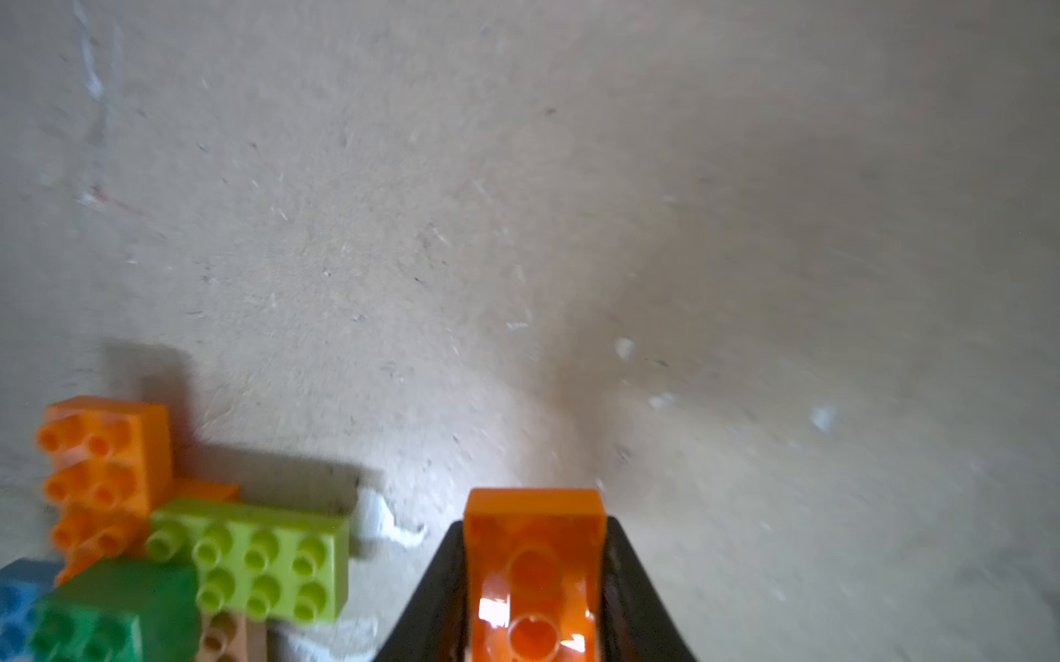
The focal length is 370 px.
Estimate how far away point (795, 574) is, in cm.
13.9
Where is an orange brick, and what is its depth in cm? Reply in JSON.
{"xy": [535, 534], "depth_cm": 8.2}
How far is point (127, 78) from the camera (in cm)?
12.2
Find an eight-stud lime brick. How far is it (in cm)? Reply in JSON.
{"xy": [270, 559], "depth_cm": 12.3}
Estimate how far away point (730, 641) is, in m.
0.144
